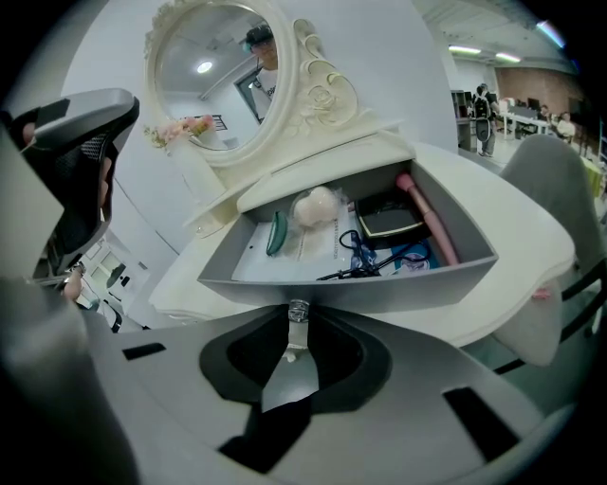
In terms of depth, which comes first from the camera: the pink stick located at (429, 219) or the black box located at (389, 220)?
Going with the pink stick.
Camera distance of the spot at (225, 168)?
Roughly 41.1 centimetres.
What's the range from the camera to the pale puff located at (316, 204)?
That's 15.9 centimetres.
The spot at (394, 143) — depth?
Maybe 13.8 centimetres.
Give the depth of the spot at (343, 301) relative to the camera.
Roughly 10.6 centimetres.
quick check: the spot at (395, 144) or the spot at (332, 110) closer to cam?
The spot at (395, 144) is nearer the lens.
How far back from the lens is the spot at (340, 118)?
Approximately 29.3 centimetres.
